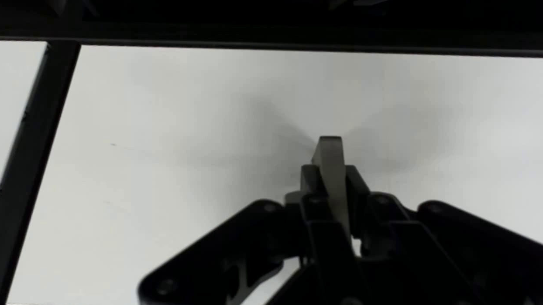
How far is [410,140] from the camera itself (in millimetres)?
204

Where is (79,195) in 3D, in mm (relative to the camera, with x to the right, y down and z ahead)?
(-117, 26, 195)

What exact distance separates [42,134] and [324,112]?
18.2cm

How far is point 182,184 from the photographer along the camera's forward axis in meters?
0.196

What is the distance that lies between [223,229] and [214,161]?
98mm

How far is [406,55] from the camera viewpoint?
224mm

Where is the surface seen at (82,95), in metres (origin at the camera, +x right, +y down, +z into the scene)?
(-0.128, -0.039, 0.217)

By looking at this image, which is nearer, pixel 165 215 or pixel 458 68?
pixel 165 215

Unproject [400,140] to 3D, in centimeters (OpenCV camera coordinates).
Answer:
(8.2, -0.8, 20.5)

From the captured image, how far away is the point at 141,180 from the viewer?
0.198m

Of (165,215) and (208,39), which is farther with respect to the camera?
(208,39)

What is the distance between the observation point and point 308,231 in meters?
0.100

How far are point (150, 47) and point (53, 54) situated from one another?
67mm

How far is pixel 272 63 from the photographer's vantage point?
0.223 meters

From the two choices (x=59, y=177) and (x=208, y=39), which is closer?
(x=59, y=177)

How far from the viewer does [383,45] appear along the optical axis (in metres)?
0.223

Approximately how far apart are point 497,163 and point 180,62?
21.7 centimetres

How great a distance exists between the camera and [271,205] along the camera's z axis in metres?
0.120

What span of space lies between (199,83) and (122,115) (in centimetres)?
5.5

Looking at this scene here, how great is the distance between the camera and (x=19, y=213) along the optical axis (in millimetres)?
189

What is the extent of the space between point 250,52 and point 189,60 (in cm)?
4.3
